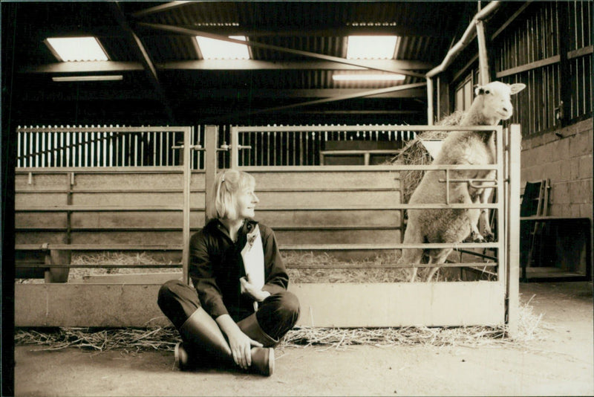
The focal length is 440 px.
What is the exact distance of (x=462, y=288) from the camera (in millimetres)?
3084

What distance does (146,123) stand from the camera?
12.7 m

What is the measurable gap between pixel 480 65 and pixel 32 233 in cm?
691

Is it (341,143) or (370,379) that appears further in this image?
(341,143)

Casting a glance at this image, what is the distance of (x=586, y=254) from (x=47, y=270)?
19.7 feet

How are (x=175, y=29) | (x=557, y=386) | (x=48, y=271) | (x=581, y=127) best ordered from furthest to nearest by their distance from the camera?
1. (x=175, y=29)
2. (x=581, y=127)
3. (x=48, y=271)
4. (x=557, y=386)

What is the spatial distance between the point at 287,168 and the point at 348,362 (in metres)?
1.42

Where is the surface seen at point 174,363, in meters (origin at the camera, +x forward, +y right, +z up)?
(2.58, -0.73, -0.97)

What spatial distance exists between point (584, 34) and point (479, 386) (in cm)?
566

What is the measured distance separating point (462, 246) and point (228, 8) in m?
7.21

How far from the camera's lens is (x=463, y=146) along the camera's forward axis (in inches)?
154

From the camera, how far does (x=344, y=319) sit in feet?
10.1

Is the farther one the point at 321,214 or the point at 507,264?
the point at 321,214

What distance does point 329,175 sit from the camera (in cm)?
608

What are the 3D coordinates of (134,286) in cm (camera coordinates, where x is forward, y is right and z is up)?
(307, -115, -62)

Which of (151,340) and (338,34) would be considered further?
(338,34)

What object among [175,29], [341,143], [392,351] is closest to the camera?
[392,351]

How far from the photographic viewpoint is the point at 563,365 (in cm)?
253

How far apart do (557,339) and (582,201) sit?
3.46 meters

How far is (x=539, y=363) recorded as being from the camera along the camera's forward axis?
8.36 feet

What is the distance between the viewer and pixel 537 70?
275 inches

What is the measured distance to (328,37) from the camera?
9438 mm

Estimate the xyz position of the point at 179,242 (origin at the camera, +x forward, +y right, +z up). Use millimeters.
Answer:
(5973, -1613, -606)
